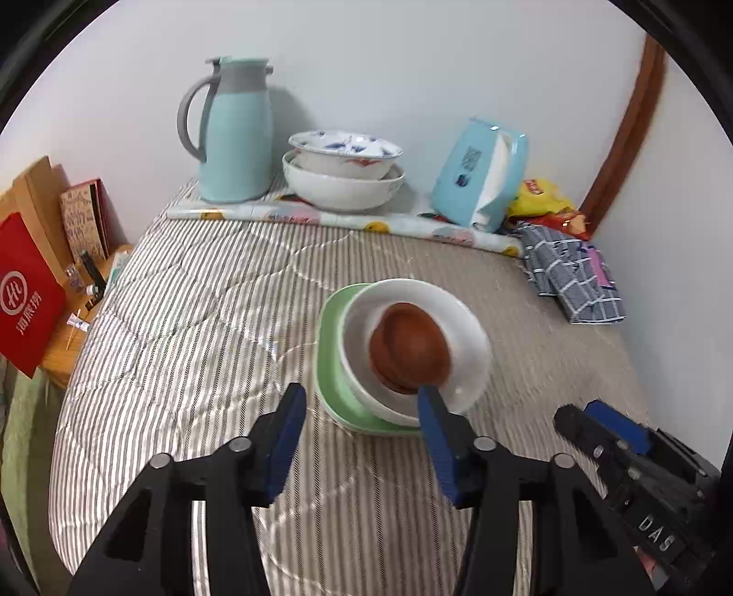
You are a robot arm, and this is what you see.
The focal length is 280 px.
(1) what depth is point column 271, row 136 at
Solution: Roughly 36.9cm
(2) For this image, determine the depth of point column 244, row 134.
Solution: Roughly 31.9cm
(3) How far into the scene is point column 450, row 191, counting from the camera?
Solution: Roughly 43.7cm
(4) What's the 3D distance point column 391, row 124 to point column 166, row 142?
Solution: Roughly 45.6cm
(5) Camera-to-point column 391, row 124 range?
Solution: Roughly 43.8cm
(6) Looking at this photo, what's the depth of point column 156, row 438?
Solution: Roughly 18.0cm
(7) Does point column 166, row 142 fall at a range of less than 20cm from the camera?
Solution: No
